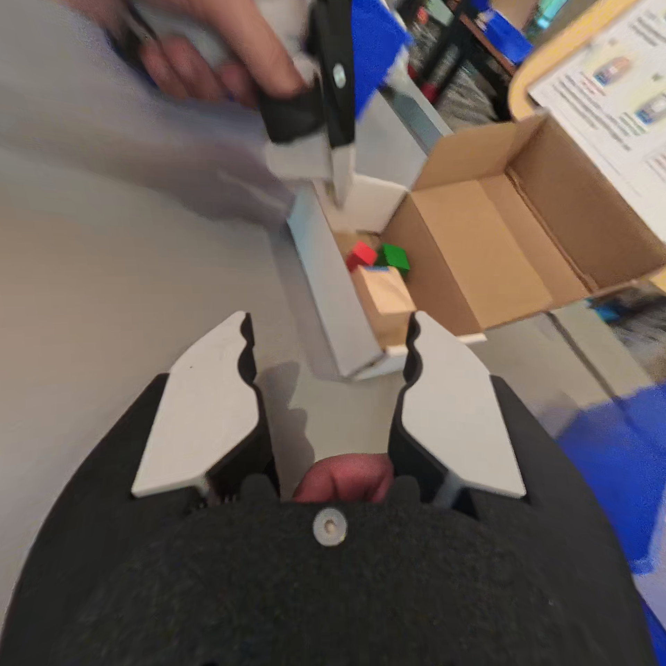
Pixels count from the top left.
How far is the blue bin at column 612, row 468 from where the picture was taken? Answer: 7.1 in.
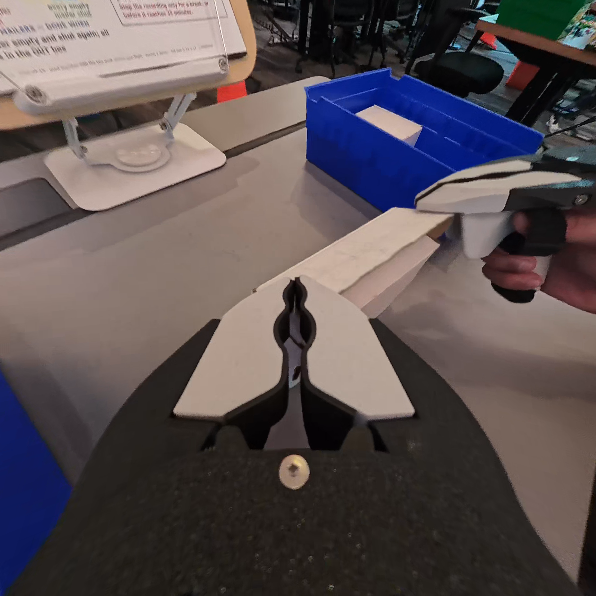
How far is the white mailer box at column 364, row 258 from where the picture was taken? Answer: 6.5 in.
